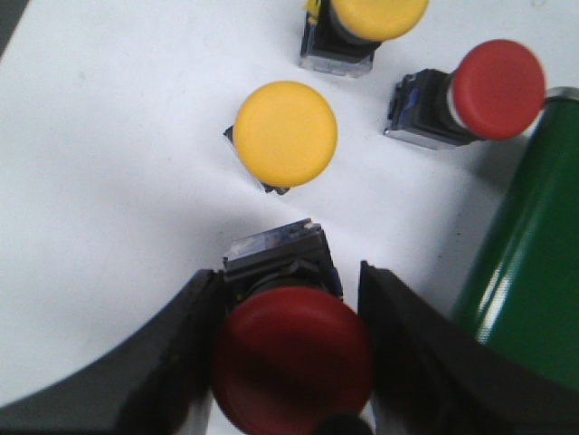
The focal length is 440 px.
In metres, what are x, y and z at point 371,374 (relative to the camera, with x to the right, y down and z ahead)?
(0.019, 0.041, 0.103)

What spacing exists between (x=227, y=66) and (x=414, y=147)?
0.363ft

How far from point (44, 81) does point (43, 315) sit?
0.376 ft

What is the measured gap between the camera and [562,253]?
0.607 feet

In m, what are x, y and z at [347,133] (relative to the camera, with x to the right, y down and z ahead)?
(0.031, -0.035, 0.241)

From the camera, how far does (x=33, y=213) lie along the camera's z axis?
0.717ft

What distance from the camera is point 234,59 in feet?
0.754

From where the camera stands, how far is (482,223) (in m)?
0.256

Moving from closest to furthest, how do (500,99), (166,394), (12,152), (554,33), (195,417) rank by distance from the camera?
(166,394) → (195,417) → (500,99) → (12,152) → (554,33)

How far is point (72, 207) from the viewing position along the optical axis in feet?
0.726

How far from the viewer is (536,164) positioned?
0.617 feet

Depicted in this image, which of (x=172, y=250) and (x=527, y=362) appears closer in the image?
(x=527, y=362)

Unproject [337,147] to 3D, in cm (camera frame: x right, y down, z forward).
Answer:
(2.6, -2.7, 24.1)

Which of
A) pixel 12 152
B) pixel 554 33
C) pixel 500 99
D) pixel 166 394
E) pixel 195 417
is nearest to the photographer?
pixel 166 394

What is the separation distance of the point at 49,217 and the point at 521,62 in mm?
222

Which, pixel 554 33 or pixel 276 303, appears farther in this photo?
pixel 554 33

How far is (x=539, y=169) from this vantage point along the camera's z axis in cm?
18.7

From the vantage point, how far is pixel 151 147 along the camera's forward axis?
226 millimetres

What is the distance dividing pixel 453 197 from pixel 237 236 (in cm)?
12.4

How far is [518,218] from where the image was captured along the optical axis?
18.5 centimetres

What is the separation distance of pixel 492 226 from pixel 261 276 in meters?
0.118

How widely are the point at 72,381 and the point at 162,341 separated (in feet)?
0.055

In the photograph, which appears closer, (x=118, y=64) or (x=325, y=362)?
(x=325, y=362)
